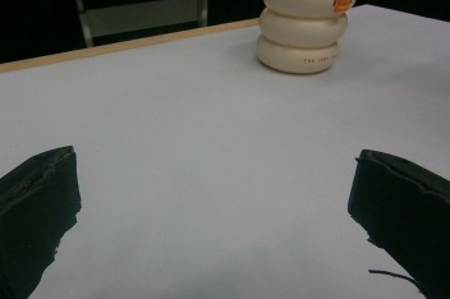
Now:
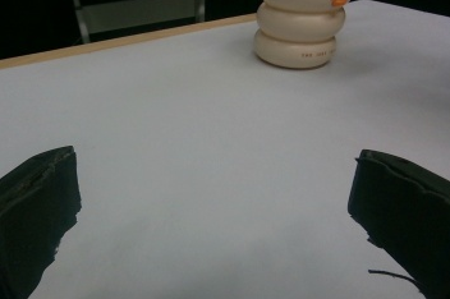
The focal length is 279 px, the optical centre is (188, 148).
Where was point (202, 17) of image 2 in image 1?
[205, 21]
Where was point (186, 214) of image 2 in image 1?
[188, 218]
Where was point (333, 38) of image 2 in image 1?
[335, 44]
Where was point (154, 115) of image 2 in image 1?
[156, 119]
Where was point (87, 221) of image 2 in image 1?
[88, 224]
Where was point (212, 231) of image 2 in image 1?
[214, 236]
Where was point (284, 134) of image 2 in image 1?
[286, 139]
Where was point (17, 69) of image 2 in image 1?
[21, 73]
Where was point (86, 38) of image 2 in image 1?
[89, 42]
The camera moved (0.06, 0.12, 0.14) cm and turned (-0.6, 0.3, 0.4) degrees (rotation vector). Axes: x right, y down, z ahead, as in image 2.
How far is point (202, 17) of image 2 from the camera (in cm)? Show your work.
Same point in image 1: (205, 21)
Lens distortion: small
Corrected for the turn = (205, 21) rotated by (0.6, -0.3, -0.4) degrees = (203, 17)
Parallax in x = 203 − 202 = 1 px, too small to triangulate
Depth ≈ 184.0 cm
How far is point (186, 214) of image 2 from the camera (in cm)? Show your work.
Same point in image 1: (188, 218)
Lens distortion: small
Corrected for the turn = (188, 218) rotated by (0.6, -0.3, -0.4) degrees = (187, 215)
Parallax in x = 187 − 186 = 1 px, too small to triangulate
Depth ≈ 18.3 cm
